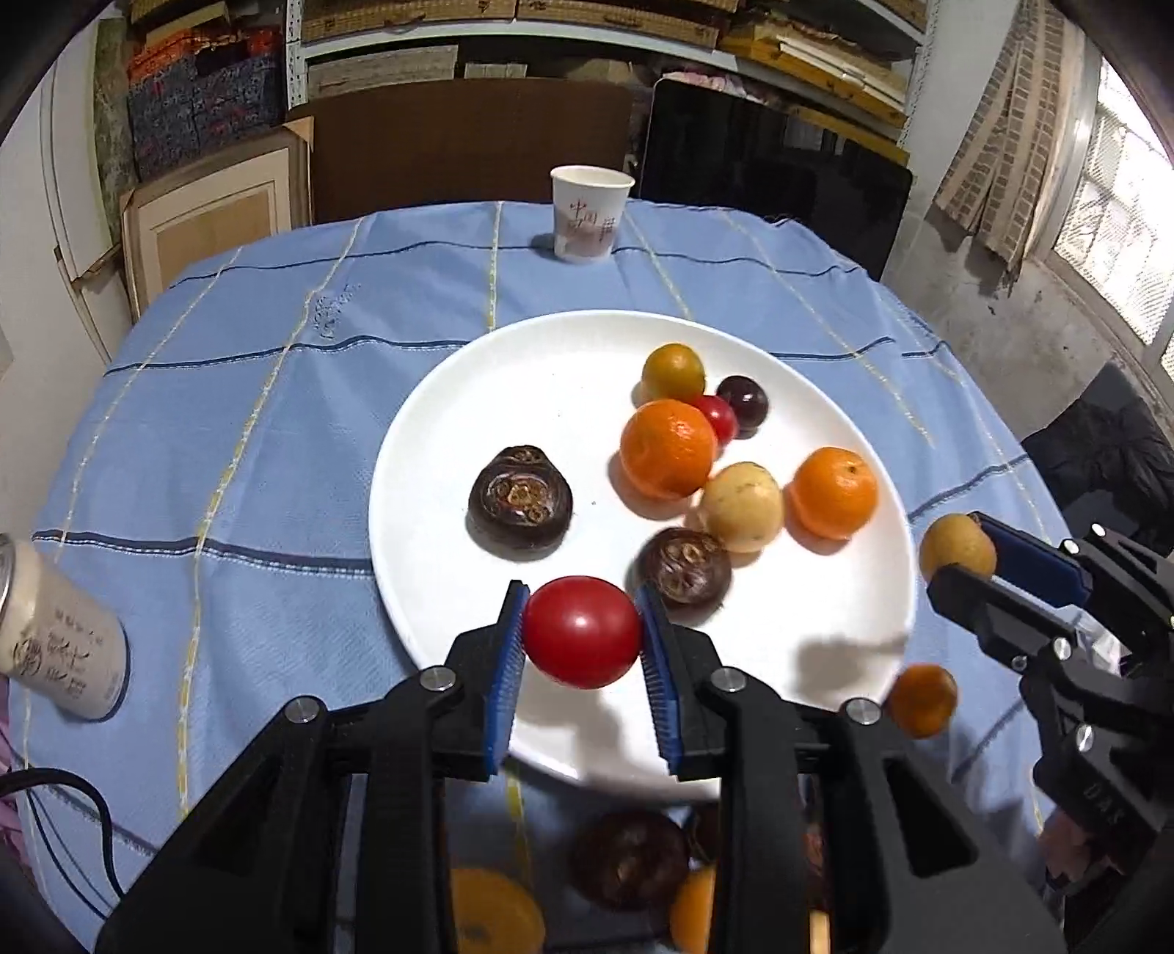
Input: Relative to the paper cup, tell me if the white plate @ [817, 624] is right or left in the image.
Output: right
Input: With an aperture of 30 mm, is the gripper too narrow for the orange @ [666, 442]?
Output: yes
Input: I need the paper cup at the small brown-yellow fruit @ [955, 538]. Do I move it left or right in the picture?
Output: right
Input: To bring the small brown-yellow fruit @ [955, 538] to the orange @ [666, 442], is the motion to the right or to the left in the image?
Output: left
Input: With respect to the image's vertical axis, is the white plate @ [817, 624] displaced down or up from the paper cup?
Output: down
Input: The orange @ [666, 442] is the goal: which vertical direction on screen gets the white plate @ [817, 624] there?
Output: up
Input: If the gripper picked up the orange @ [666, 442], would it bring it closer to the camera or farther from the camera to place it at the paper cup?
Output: farther
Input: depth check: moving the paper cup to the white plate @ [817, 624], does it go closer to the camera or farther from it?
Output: closer
